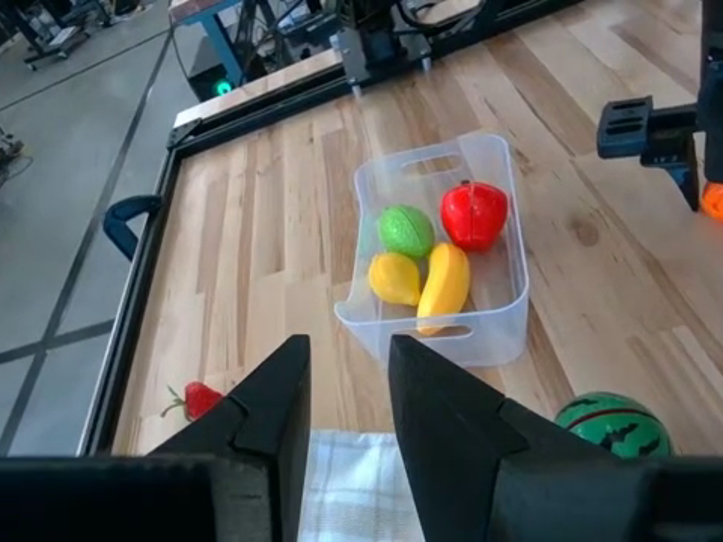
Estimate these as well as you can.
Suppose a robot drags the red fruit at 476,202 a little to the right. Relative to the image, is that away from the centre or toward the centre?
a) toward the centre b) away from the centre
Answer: b)
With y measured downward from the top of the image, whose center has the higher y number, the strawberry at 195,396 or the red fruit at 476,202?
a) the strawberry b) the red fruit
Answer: a)
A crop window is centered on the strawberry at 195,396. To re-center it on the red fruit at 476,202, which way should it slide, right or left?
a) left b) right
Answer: b)
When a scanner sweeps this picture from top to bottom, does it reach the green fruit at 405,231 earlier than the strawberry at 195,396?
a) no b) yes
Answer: b)
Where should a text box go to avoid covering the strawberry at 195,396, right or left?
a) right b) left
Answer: a)
